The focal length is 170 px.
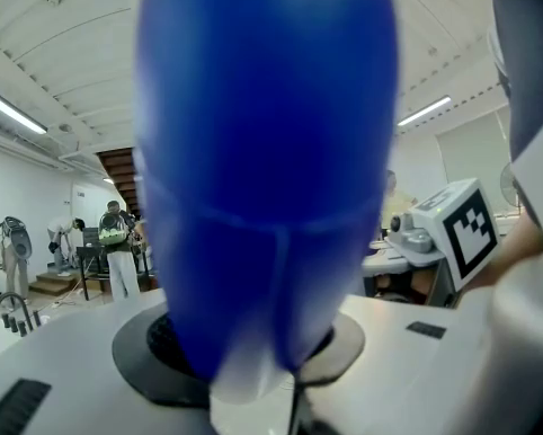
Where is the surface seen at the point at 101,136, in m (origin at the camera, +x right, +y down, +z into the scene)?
(-2.916, -1.400, 1.849)

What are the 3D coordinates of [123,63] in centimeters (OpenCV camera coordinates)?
(-141.4, -156.5, 88.3)

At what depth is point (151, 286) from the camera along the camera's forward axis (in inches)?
85.47

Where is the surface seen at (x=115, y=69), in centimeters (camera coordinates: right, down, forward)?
(-154.3, -155.3, 89.4)

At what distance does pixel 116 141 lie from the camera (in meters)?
1.916

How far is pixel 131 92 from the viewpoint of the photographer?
4.285 feet

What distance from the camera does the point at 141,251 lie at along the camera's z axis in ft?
6.756

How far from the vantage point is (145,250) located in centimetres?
219.7

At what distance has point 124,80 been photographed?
1.088 meters

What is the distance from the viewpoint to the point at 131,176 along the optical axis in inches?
111.40

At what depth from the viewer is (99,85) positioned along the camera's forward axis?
3.146 feet

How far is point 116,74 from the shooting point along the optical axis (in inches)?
37.95
